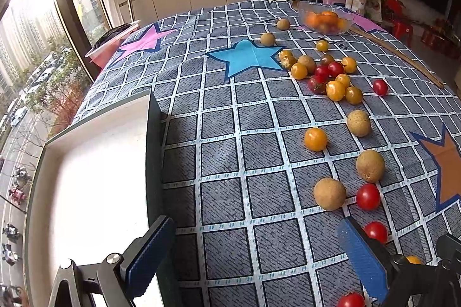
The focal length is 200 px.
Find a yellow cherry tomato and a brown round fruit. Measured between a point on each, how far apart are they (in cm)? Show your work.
Yellow cherry tomato: pixel (315, 137), depth ~ 16.4 cm
Brown round fruit: pixel (370, 165), depth ~ 14.1 cm
Difference across the image ~ 4.8 cm
Depth difference = 16.4 - 14.1 = 2.3 cm
Total distance = sqrt(difference across the image**2 + depth difference**2) = sqrt(4.8**2 + 2.3**2) = 5.3 cm
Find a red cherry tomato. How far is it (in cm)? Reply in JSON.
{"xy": [368, 195], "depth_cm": 13.1}
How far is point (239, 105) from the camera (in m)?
0.211
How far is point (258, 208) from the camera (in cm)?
14.8
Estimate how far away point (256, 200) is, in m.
0.152
